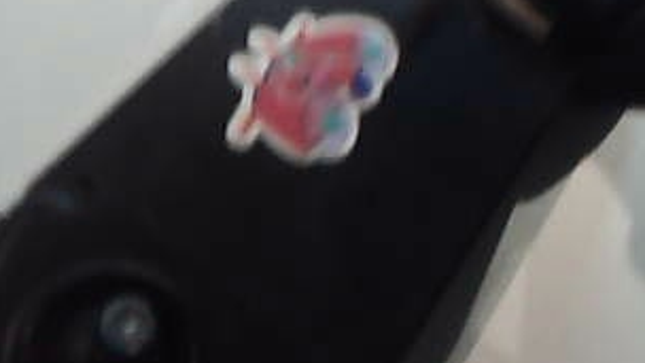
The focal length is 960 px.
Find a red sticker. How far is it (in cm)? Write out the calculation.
Location: (315, 83)
Endpoints: (233, 86), (381, 92)
Span in pixels = √((381 − 233)² + (92 − 86)²) = 148 px
Physical span ≈ 3.5 cm
Depth = focal length × physical span ÷ span in pixels = 960 × 3.5 ÷ 148 = 22.7 cm
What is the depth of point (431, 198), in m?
0.215
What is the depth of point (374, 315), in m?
0.195
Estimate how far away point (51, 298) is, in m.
0.168
